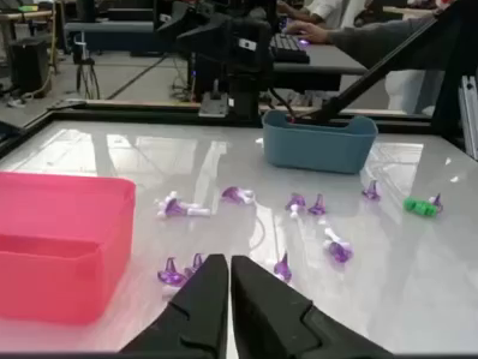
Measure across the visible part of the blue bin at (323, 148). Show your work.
Real size ≈ 14.1 cm
Edges: (263, 138), (371, 146)
Size in pixels = sqrt((371 - 263)^2 + (146 - 138)^2) = 108 px
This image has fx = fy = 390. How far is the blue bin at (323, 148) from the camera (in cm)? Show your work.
Distance = focal length * real size / size in pixels = 390 * 14.1 / 108 = 50.9 cm
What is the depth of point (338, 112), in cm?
70.5
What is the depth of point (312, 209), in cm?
44.6
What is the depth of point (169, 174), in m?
0.531
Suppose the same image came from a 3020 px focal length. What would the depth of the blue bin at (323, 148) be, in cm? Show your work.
Distance = focal length * real size / size in pixels = 3020 * 14.1 / 108 = 394.3 cm
